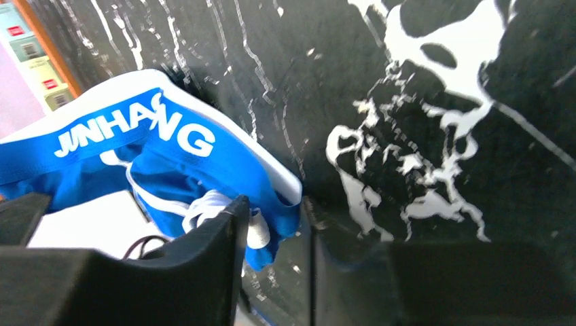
Seen from the camera, of the surface at <130, 109> and the surface at <297, 166> the further one is the surface at <130, 109>.
Between the surface at <143, 183> and the surface at <403, 15>, the one closer to the camera is the surface at <403, 15>.
The image puts the surface at <367, 291> at a depth of 43 millimetres.
The surface at <110, 26> appears at a camera distance of 229 millimetres.
The distance of the surface at <288, 140> from the surface at <110, 26> is about 193 millimetres.
Going straight from the surface at <403, 15> to the surface at <130, 109> covers 184 millimetres.
